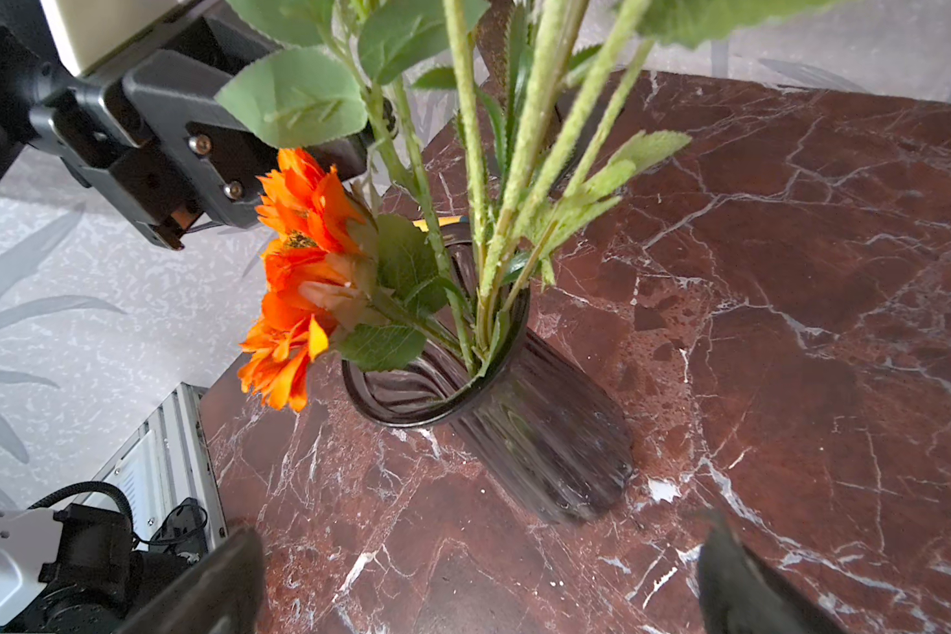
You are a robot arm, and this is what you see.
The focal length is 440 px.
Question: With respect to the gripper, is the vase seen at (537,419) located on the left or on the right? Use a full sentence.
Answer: Compared with the jaws, the vase seen at (537,419) is off to the right.

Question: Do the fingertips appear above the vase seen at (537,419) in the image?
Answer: No.

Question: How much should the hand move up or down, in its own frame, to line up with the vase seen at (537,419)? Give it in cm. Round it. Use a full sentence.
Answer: In gripper coordinates, the vertical correction needed to align with the vase seen at (537,419) is 7 centimetres down.

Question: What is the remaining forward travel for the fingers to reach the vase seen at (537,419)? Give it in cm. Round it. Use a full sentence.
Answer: In the gripper's forward direction, the gap from the tips to the vase seen at (537,419) measures 12 centimetres.

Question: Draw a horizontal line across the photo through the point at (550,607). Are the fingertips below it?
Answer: No.

